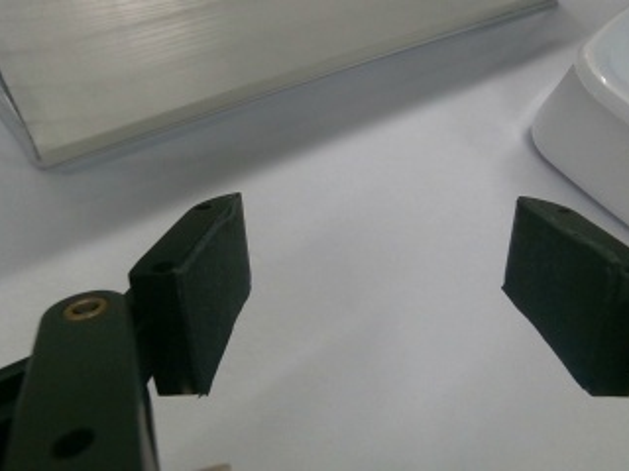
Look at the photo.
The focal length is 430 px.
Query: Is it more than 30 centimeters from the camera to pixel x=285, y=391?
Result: no
